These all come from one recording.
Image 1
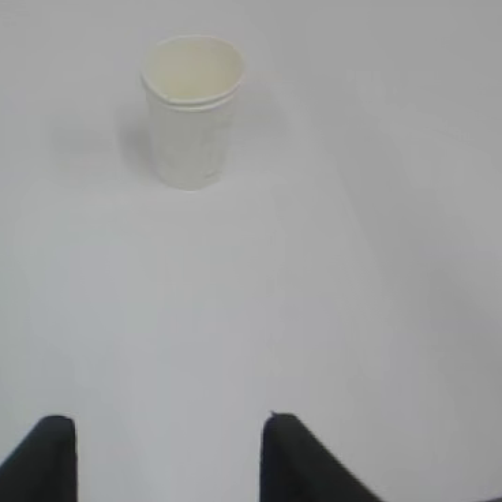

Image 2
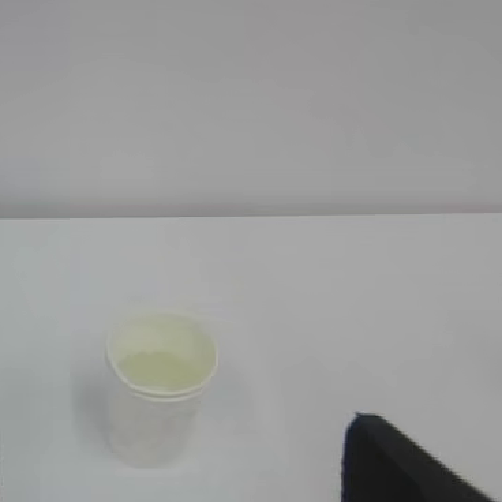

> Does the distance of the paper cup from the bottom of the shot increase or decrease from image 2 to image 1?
increase
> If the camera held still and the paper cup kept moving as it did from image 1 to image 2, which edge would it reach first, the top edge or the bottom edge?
the bottom edge
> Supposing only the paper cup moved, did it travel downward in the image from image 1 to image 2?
yes
